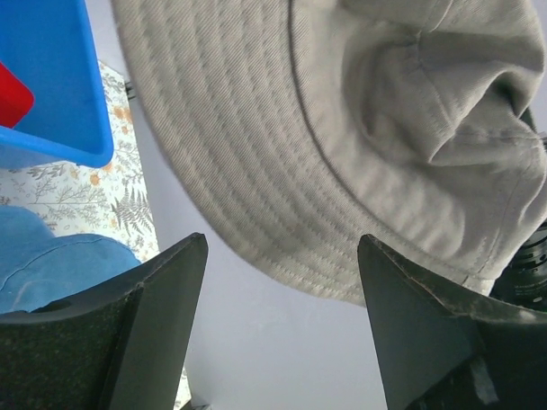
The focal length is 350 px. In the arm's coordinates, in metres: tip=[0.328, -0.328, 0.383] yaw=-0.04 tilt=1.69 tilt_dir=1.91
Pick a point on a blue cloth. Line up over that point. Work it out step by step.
Blue cloth: at (45, 268)
Spot straight below the gripper: (281, 242)
Gap right in the picture ≈ 0.006 m (measured in the arm's xy plane; from this camera angle, the point appears left of the landing spot)
Gap up in the picture ≈ 0.049 m (measured in the arm's xy plane; from this camera angle, the point appears below the landing spot)
Picture right, in the arm's axes = (cos(yaw), sin(yaw)) = (cos(-0.04), sin(-0.04)) = (0.999, -0.040)
Picture up, in the arm's axes = (-sin(yaw), cos(yaw)) = (0.040, 0.999)
Move = gap right · picture right + gap up · picture up = 0.006 · (0.999, -0.040) + 0.049 · (0.040, 0.999) = (0.008, 0.049) m
Goal = tip + move = (0.328, -0.328) + (0.008, 0.049) = (0.336, -0.279) m
Distance to move = √(0.008² + 0.049²) = 0.050 m
Already lined up (within 0.02 m)? 0.050 ≥ 0.02, so no
